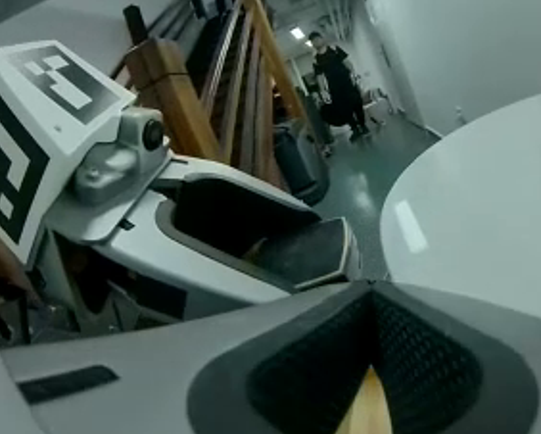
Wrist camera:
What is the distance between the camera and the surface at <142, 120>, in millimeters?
161 millimeters
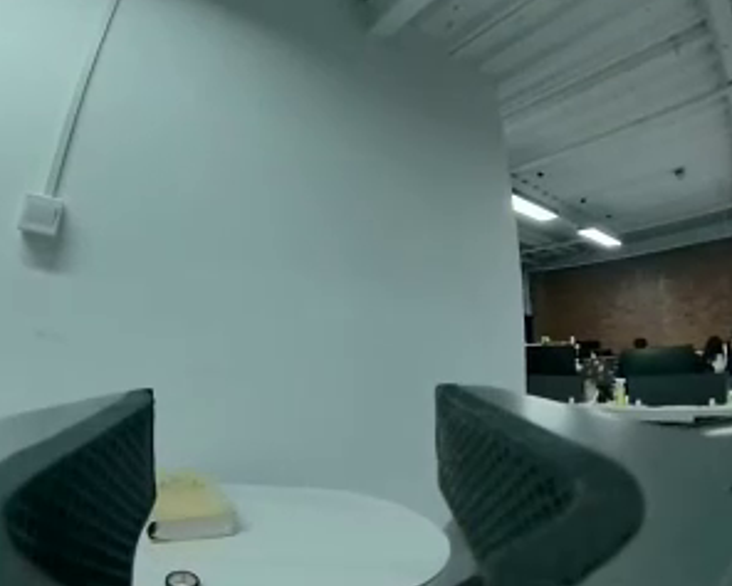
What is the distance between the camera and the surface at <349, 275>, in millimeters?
1249 millimeters
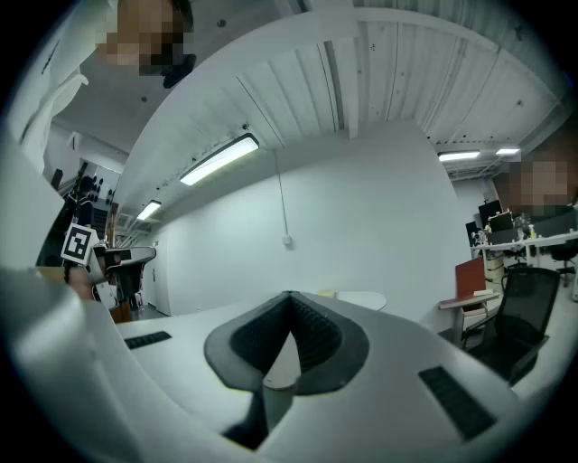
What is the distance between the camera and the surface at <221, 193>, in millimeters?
2110 millimeters
